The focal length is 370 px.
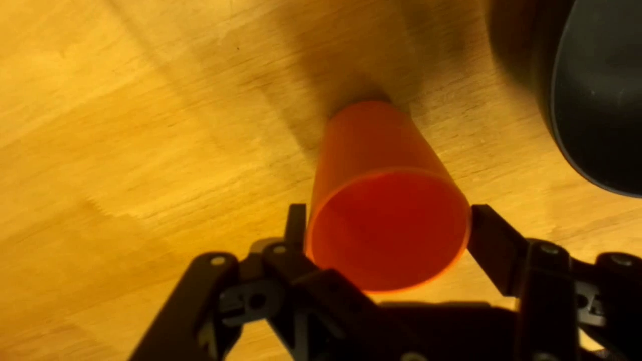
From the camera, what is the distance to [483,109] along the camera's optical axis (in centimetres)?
21.9

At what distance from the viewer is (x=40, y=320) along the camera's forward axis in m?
0.344

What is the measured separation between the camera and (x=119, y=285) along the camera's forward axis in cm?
31.5

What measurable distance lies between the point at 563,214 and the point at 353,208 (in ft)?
0.571

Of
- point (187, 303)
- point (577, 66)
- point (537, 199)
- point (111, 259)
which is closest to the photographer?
point (187, 303)

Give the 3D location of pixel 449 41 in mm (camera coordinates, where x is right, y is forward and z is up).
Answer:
(67, 195, 75)

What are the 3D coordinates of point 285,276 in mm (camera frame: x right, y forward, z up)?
(-11, 106, -27)

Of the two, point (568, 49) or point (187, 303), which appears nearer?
point (187, 303)

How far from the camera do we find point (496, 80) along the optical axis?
20.9 cm

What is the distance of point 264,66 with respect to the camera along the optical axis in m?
0.201

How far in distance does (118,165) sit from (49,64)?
68 millimetres

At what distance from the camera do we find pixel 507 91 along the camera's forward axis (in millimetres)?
213

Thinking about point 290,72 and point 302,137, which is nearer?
point 290,72

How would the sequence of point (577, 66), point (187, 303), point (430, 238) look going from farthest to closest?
point (577, 66) → point (430, 238) → point (187, 303)

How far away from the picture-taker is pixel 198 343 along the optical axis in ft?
0.269

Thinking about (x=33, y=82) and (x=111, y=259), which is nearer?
(x=33, y=82)

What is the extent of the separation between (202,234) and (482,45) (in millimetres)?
225

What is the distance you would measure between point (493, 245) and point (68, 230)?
11.34 inches

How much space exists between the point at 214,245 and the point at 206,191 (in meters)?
0.054

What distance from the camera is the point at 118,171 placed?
24.2 cm

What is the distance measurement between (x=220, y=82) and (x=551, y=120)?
0.164 m

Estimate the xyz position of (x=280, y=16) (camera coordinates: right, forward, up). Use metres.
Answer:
(-0.021, 0.186, 0.084)

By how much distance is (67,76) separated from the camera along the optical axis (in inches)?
8.01
